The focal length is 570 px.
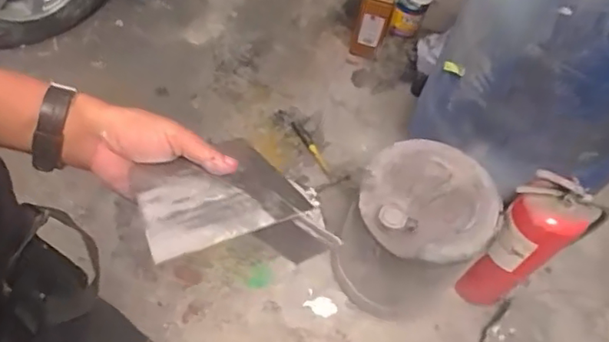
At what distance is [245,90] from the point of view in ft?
6.55

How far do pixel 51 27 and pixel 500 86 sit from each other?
4.875 ft

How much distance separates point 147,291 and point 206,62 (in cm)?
90.3

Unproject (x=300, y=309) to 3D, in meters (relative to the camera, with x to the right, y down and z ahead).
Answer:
(-0.012, 0.372, 1.532)

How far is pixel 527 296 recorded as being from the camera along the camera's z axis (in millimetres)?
1603

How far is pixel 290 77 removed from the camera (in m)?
2.05

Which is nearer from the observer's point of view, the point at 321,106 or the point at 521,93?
the point at 521,93

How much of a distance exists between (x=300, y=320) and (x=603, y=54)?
3.010ft

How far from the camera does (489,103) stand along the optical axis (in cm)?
129.5

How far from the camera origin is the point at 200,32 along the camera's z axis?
7.013ft

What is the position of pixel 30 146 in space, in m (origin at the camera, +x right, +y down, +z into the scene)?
(-0.228, -0.020, 0.455)

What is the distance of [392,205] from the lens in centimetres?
127.9

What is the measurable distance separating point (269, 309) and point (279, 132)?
62.6 centimetres

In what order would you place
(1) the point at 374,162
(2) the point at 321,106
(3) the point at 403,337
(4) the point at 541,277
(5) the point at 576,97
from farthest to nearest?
1. (2) the point at 321,106
2. (4) the point at 541,277
3. (3) the point at 403,337
4. (1) the point at 374,162
5. (5) the point at 576,97

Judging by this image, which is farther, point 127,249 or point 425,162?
point 127,249

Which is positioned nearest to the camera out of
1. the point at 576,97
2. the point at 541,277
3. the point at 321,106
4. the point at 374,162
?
the point at 576,97

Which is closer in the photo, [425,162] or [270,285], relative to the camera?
[425,162]

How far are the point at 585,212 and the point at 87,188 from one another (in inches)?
49.00

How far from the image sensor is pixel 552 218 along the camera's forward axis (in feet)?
4.05

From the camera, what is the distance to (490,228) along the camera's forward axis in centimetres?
125.8

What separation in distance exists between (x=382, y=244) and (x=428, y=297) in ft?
0.51

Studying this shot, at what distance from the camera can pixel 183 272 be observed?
1.53 m

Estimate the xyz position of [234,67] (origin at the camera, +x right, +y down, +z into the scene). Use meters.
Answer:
(-0.255, -0.375, 2.058)
